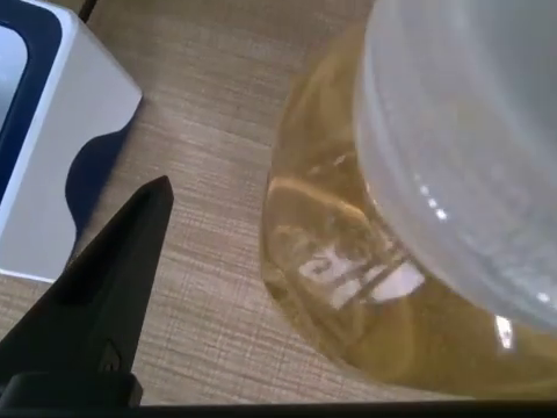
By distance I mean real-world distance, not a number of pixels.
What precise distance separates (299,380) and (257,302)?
1.66 inches

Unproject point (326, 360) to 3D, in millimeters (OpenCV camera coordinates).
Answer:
(23, 73, 181)

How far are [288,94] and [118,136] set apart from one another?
0.093m

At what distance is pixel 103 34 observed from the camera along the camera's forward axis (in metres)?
0.221

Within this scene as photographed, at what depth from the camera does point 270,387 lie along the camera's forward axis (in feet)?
0.588

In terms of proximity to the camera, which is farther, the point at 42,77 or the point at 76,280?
the point at 42,77

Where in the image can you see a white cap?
[464,199]

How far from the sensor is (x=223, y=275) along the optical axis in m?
0.191

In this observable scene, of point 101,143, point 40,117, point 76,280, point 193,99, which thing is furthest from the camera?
point 193,99

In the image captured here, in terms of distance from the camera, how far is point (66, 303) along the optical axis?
7.5cm

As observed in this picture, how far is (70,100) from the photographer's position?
14.5cm

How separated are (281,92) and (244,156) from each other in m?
0.044

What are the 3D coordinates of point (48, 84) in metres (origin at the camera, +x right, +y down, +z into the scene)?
(-0.084, -0.045, 0.137)

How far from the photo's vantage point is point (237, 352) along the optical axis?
7.21 inches

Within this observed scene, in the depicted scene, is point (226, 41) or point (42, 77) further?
point (226, 41)

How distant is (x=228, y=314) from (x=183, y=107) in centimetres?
11.6

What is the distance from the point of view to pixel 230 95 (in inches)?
8.42

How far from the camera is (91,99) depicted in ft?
0.509
